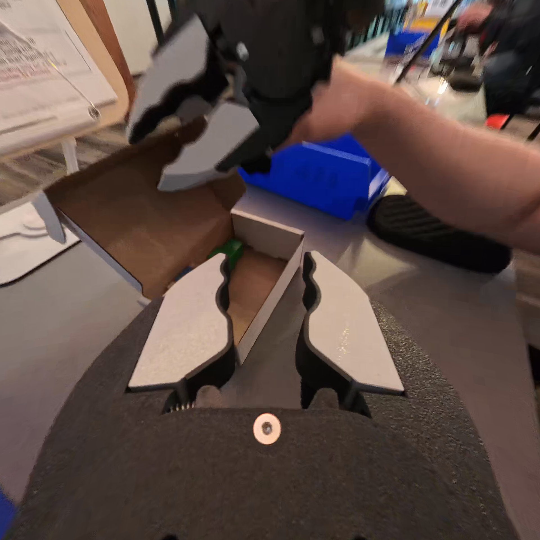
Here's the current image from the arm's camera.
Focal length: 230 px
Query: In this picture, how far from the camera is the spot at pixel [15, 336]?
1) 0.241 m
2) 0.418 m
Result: 1
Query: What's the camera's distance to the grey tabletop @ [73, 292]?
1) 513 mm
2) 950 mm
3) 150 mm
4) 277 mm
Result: 4
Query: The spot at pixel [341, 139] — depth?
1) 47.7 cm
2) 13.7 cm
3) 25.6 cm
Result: 1
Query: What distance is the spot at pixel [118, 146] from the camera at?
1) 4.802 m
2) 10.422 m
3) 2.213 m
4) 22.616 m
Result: 3
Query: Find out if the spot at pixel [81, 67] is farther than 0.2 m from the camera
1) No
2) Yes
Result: 2
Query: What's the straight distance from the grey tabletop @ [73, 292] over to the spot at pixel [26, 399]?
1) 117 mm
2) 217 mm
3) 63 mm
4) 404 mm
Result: 1
